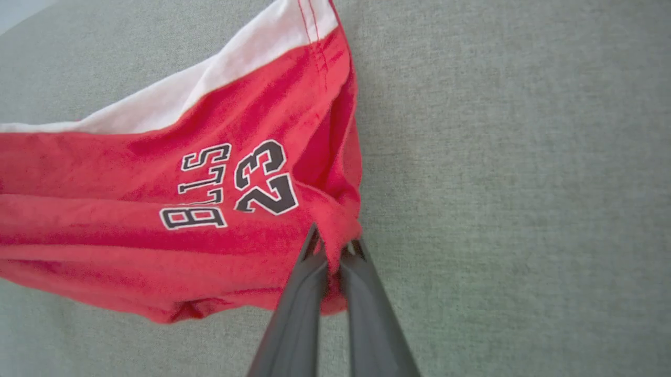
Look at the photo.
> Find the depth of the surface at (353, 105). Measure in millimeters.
About 130 mm
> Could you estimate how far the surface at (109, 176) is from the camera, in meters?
About 0.172 m
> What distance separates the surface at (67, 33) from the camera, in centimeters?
About 26.2 cm
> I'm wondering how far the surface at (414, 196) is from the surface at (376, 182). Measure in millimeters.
About 20 mm
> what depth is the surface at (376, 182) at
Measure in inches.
About 5.1 in
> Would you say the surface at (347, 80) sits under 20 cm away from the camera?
Yes
